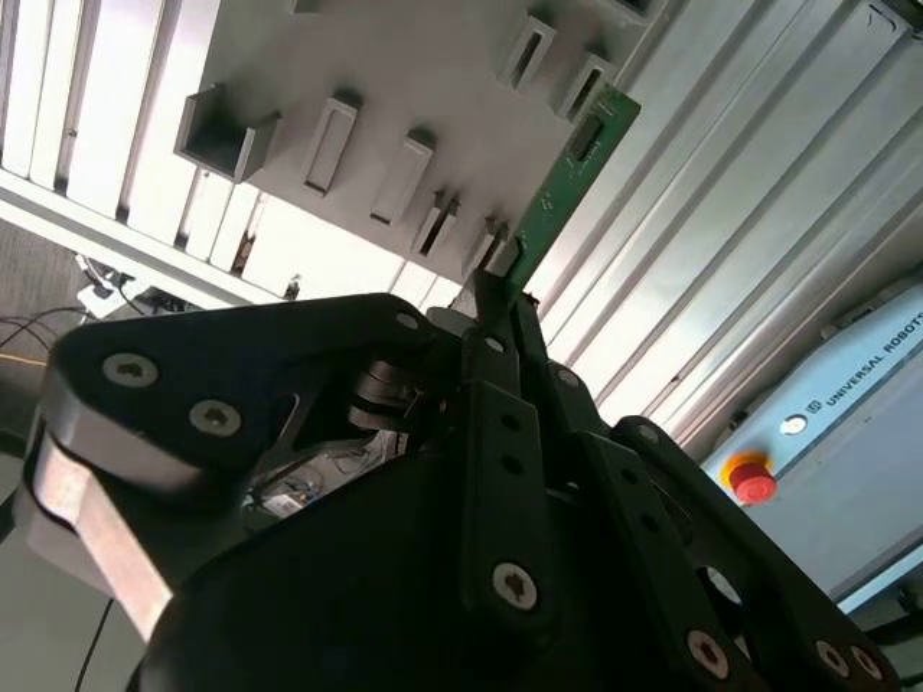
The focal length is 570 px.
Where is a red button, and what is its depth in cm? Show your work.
Location: (752, 479)
Opposite edges: (741, 465), (764, 502)
Size in pixels = sqrt((764 - 741)**2 + (502 - 465)**2) = 44 px
Real size ~ 3.1 cm
Distance = focal length * real size / size in pixels = 570 * 3.1 / 44 = 40.2 cm
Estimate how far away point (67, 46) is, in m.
0.322
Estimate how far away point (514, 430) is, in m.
0.095
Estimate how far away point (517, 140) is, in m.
0.332
